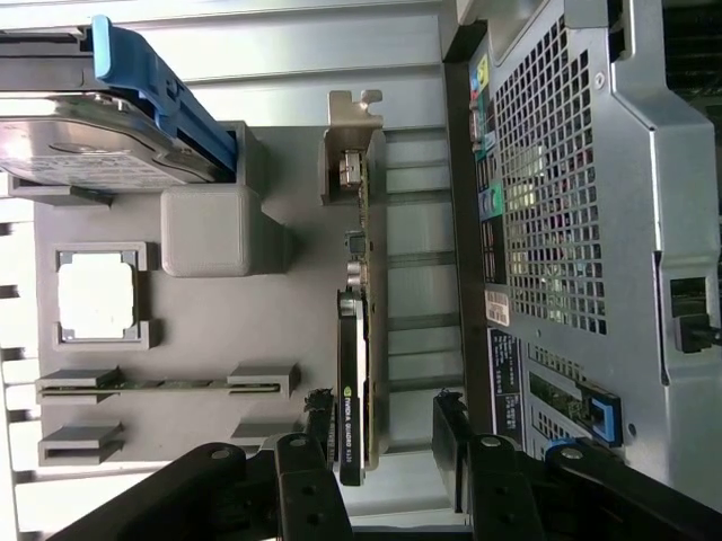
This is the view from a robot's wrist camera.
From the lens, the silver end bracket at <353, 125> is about 0.16 meters away.
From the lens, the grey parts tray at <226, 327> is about 0.28 meters away.
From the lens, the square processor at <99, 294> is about 0.26 meters away.
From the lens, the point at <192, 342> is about 0.28 meters away.
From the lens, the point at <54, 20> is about 0.28 meters away.
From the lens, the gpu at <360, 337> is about 0.20 meters away.
